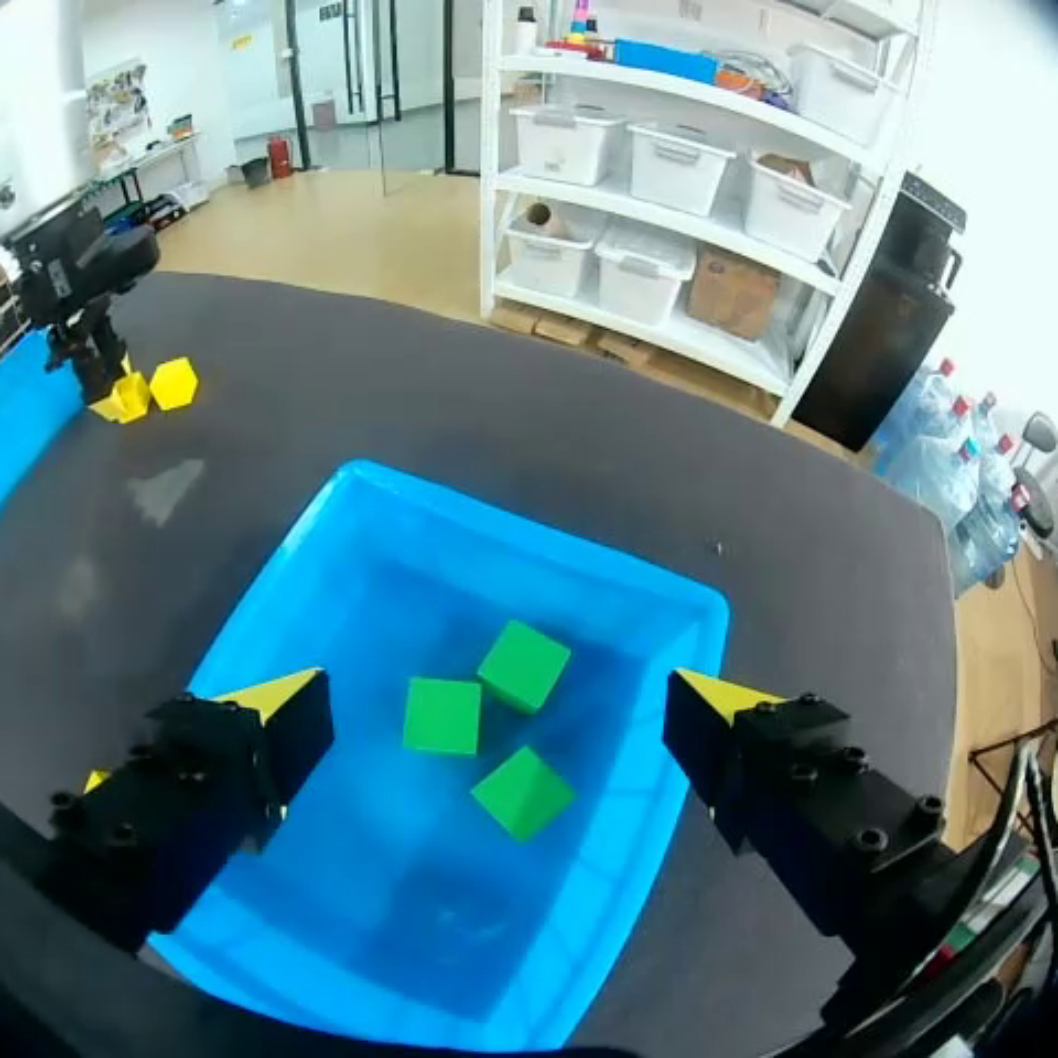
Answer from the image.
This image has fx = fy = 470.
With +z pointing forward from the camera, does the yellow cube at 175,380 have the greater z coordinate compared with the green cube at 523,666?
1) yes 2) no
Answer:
1
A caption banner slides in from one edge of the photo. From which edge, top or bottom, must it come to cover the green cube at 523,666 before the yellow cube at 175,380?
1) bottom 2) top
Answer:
1
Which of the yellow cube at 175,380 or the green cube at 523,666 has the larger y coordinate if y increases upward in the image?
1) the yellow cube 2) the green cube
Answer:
1
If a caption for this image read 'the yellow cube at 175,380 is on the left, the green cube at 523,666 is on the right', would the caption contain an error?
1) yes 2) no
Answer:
2
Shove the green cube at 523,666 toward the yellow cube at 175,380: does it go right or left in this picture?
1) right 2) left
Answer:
2
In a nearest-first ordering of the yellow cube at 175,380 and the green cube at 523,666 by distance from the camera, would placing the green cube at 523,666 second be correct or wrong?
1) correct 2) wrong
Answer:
2
